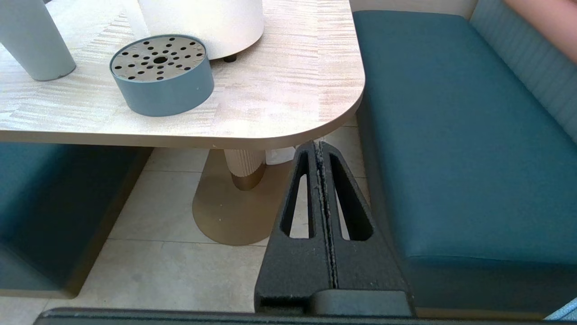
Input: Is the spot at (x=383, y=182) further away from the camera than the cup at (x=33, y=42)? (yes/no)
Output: yes
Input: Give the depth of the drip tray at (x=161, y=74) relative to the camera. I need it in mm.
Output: I'd say 345 millimeters.
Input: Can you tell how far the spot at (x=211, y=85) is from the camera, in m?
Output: Roughly 0.393 meters from the viewpoint.
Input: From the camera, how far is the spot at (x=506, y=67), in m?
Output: That's 0.972 meters.
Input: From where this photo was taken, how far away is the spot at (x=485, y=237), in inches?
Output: It's roughly 22.3 inches from the lens.
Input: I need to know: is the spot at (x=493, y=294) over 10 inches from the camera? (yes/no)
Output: yes
